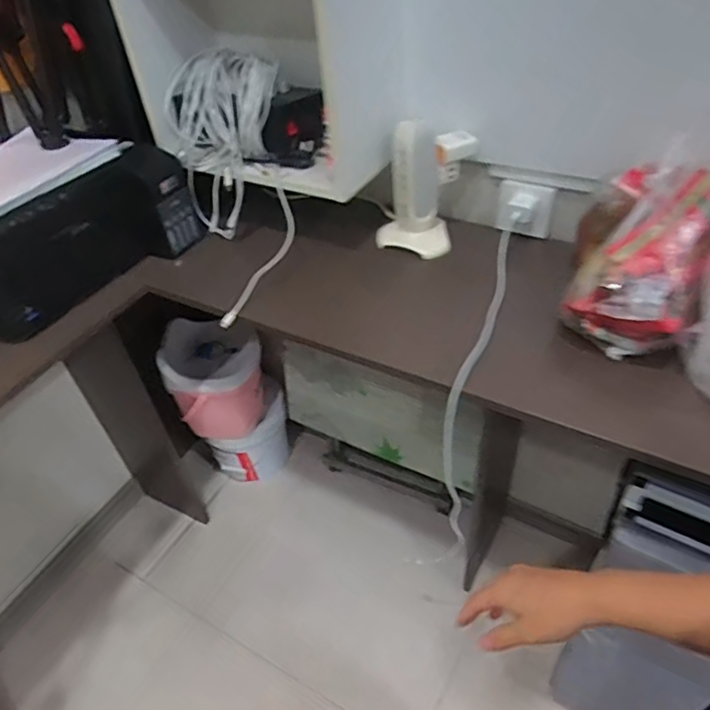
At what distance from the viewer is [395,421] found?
4.610 ft

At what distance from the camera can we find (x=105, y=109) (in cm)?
101.0

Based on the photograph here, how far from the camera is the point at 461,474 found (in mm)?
1366

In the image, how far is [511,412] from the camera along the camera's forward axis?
0.73m

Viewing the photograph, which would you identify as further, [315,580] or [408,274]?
[315,580]

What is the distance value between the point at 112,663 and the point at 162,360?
2.346 ft

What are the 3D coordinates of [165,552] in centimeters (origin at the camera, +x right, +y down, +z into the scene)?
(-50.3, 52.5, 152.8)

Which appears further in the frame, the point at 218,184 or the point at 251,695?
the point at 251,695

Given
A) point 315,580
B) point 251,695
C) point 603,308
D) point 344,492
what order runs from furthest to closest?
point 344,492, point 315,580, point 251,695, point 603,308

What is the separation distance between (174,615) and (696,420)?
1262mm

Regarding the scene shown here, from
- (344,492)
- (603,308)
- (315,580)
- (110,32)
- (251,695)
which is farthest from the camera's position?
(344,492)

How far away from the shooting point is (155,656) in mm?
1344

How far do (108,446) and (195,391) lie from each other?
13.43 inches

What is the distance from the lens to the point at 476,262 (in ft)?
3.15

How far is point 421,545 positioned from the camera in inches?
58.13

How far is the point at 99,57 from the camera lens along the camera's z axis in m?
0.95

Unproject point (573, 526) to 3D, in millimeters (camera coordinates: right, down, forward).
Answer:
(545, 426, 1433)

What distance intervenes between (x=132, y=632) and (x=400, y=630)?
0.65 meters

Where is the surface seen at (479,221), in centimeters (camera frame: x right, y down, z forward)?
(22.0, -23.6, 101.8)

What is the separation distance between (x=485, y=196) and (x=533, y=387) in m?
0.41

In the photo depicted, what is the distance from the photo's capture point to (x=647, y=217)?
0.74 m

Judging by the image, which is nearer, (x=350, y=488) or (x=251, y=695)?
(x=251, y=695)

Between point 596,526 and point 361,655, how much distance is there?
2.092 feet
